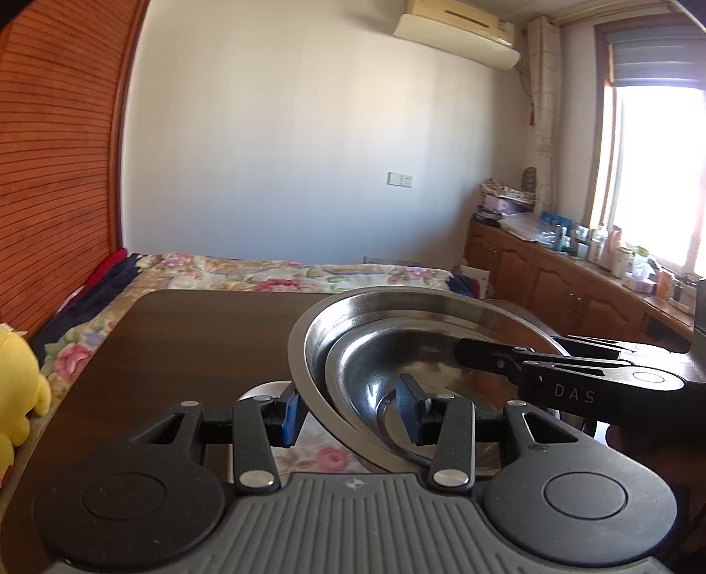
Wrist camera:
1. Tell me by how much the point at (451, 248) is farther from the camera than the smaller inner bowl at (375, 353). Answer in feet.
~7.0 ft
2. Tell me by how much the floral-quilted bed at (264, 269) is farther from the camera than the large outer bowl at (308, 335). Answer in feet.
~3.8 ft
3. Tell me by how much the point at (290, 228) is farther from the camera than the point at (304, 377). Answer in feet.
~6.3 ft
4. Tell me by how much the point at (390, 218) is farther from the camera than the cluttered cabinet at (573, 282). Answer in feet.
~2.7 ft
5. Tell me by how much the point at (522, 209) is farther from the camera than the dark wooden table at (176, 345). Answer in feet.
~5.3 ft
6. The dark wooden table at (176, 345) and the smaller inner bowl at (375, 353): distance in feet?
~0.8 ft
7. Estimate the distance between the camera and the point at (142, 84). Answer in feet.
~4.6 ft
